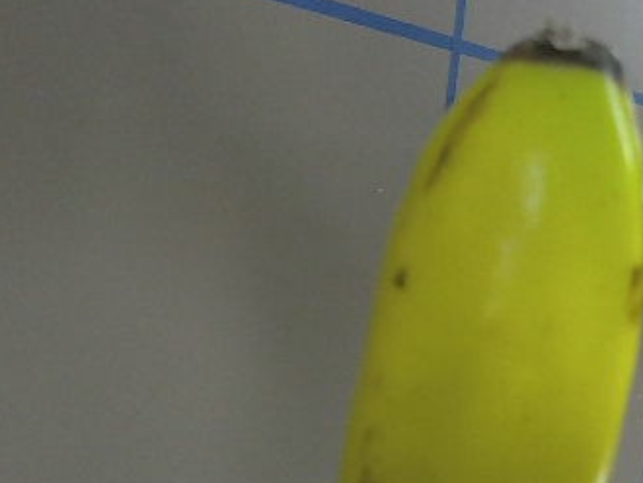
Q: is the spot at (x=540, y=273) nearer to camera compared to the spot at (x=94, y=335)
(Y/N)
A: Y
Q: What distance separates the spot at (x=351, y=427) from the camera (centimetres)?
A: 15.0 cm
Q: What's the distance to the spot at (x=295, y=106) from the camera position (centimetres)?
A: 53.1 cm
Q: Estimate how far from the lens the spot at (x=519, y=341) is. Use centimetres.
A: 13.2 cm
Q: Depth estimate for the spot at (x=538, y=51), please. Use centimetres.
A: 14.5 cm
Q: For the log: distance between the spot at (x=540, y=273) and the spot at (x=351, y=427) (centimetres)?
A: 4.1 cm
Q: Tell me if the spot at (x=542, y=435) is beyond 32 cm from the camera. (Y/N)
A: N
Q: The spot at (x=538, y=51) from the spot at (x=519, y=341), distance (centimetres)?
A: 4.8 cm
